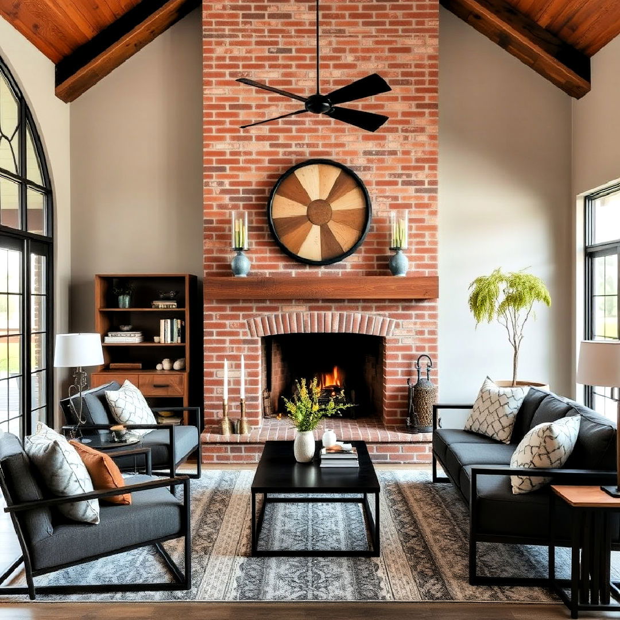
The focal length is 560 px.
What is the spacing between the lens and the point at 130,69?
225 inches

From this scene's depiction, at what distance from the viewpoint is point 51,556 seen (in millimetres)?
2602

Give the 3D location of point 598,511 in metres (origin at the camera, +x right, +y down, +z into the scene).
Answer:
(1.32, 0.92, 2.58)

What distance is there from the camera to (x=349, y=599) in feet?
9.11

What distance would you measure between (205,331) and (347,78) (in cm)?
270

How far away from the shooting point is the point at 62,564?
8.61 feet

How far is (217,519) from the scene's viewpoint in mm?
3787

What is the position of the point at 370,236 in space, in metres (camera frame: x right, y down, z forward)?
(0.57, -0.69, 5.26)

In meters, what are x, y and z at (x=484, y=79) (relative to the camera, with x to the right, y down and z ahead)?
(1.74, -2.30, 5.60)

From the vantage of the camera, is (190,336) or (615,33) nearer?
(615,33)

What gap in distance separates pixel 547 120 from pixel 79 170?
473cm

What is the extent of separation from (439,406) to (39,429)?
2.84 m

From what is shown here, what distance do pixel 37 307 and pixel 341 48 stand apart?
3.68 meters

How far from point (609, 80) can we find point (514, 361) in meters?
2.54

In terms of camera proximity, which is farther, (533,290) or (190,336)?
(190,336)

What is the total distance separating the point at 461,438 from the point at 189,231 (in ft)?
11.0

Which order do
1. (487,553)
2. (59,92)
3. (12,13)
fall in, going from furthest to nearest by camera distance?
1. (59,92)
2. (12,13)
3. (487,553)

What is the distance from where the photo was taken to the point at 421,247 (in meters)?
5.28

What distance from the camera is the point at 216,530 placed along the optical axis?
360cm

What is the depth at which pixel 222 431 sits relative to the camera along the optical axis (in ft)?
16.7

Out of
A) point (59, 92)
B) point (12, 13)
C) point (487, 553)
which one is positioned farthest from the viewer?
point (59, 92)

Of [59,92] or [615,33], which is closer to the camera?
[615,33]

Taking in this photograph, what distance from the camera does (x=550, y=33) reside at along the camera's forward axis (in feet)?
16.8
